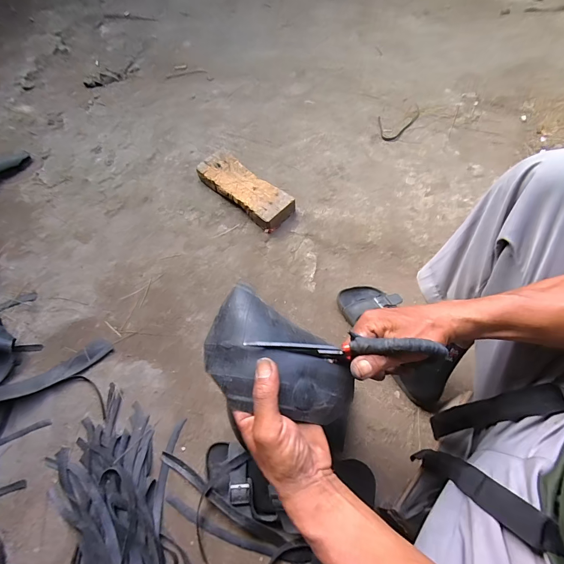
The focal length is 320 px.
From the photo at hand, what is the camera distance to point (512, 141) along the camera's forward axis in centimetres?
102.3

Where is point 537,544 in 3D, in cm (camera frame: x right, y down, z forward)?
(23.5, 24.2, 29.3)

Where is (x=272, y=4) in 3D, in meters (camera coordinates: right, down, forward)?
(-0.036, -1.093, 1.258)

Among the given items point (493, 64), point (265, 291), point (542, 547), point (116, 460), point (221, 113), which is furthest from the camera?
point (493, 64)

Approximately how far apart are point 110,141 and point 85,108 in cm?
17.5

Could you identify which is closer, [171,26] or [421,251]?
[421,251]

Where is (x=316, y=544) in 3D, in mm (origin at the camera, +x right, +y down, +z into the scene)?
(30, 225, 273)

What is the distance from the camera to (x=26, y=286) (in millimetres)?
773

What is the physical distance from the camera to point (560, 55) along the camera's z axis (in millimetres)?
1183

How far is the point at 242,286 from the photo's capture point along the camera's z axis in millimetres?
366

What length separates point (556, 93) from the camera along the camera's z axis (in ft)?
3.583

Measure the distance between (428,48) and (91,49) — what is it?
1.270m

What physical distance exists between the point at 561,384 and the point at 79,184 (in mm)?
1144

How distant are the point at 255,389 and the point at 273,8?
1.511m

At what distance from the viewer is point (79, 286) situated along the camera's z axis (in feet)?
2.559

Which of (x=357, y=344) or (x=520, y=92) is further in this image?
(x=520, y=92)

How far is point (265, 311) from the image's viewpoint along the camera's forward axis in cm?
36.2

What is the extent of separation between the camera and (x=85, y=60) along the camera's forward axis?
3.868ft

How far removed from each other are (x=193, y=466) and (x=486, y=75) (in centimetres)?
150.0

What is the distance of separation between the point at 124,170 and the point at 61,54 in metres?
0.650

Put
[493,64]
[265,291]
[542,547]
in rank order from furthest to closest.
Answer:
[493,64] > [265,291] > [542,547]

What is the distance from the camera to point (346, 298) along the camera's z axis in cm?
73.2
